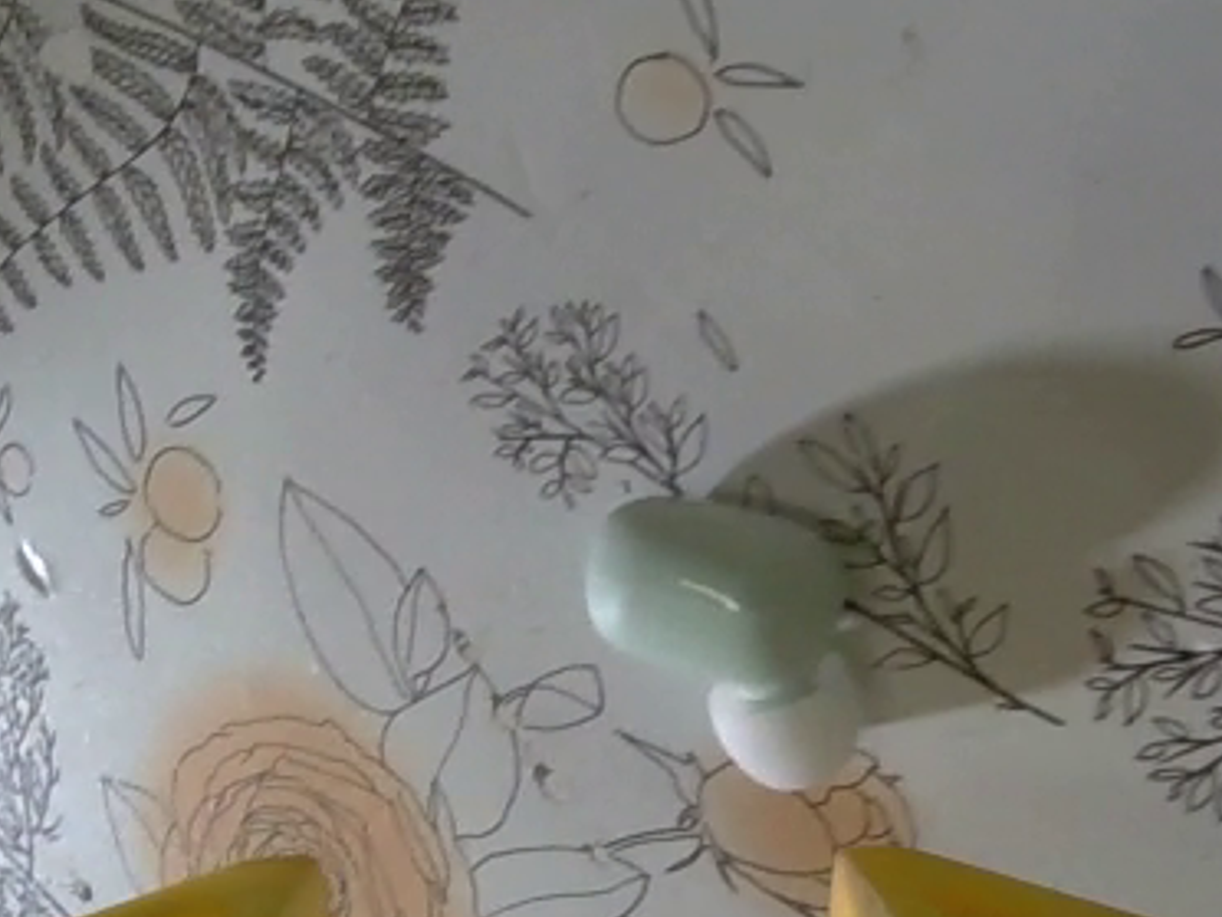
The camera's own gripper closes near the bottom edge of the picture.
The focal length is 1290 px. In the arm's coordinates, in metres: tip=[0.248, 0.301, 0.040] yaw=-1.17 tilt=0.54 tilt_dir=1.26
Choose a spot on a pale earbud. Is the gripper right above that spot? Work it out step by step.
Pale earbud: pixel (727, 593)
Where the gripper would land: (703, 784)
Error right in the image ≈ 0.005 m
Error up in the image ≈ 0.020 m
Image right, in the arm's axes = (cos(yaw), sin(yaw)) = (cos(-1.17), sin(-1.17)) = (0.390, -0.921)
Image up, in the arm's axes = (-sin(yaw), cos(yaw)) = (0.921, 0.390)
Move = error right · image right + error up · image up = 0.005 · (0.390, -0.921) + 0.020 · (0.921, 0.390) = (0.020, 0.003) m
New position = tip + move = (0.248, 0.301) + (0.020, 0.003) = (0.268, 0.304) m
Length of the move = √(0.020² + 0.003²) = 0.02022 m
Lined up (within 0.02 m)? 0.02022 ≥ 0.02, so no
